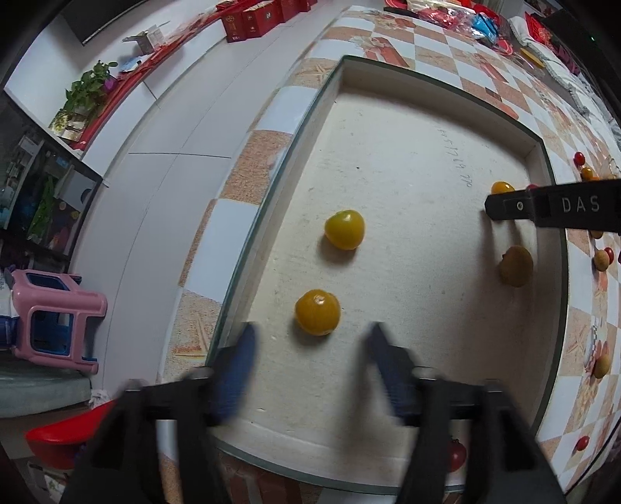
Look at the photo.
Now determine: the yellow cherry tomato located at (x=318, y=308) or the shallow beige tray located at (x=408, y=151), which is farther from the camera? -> The shallow beige tray.
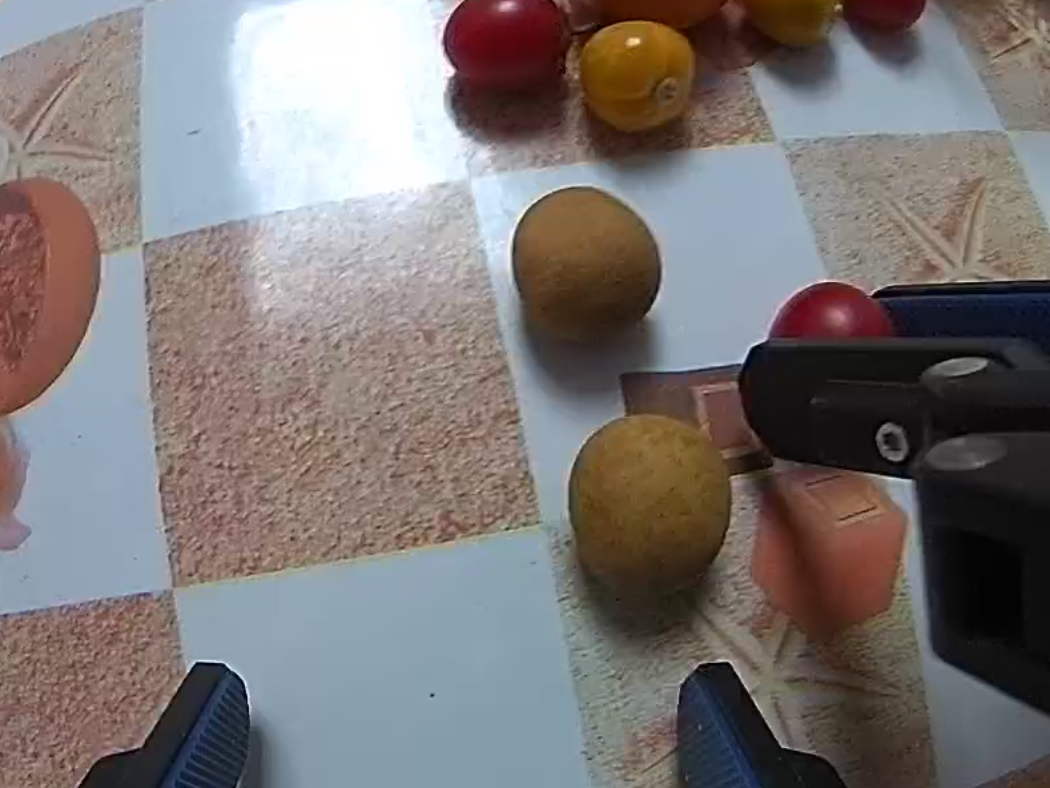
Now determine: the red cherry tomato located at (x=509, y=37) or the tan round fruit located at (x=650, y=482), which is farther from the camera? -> The red cherry tomato.
